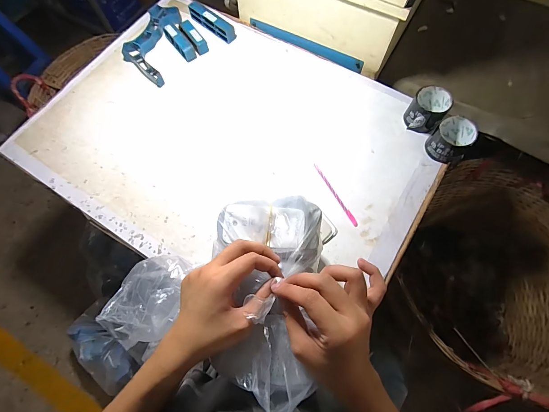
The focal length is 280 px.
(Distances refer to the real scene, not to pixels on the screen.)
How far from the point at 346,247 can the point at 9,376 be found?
5.867 feet

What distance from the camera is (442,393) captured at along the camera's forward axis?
1.118 meters

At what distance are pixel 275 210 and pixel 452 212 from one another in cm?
119.5

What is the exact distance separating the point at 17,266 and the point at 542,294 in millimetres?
2502

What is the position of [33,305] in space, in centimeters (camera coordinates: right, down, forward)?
(-124.5, 51.4, 142.3)

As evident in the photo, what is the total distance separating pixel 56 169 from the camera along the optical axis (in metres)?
0.719

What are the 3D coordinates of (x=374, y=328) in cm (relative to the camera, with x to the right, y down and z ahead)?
(35.8, 44.0, 101.2)

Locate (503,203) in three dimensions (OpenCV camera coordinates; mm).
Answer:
(969, -10, 1215)

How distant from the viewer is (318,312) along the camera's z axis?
0.880 ft

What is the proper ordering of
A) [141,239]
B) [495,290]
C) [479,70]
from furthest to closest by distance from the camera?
1. [495,290]
2. [479,70]
3. [141,239]

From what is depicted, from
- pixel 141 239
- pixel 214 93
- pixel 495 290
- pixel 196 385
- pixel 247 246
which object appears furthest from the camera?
pixel 495 290

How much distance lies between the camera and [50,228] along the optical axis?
1.527 m

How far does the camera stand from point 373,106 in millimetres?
783

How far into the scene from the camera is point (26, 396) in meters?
1.286

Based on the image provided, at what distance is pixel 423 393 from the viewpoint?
1172 mm

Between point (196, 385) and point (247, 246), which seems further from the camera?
point (196, 385)

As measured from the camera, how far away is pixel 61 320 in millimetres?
1416

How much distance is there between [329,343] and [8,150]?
3.095 feet

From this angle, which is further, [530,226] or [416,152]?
[530,226]

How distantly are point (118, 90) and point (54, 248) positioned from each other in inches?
46.19

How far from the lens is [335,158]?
71.1 centimetres

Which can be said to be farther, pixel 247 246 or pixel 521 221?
pixel 521 221

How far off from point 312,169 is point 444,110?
1.171 feet
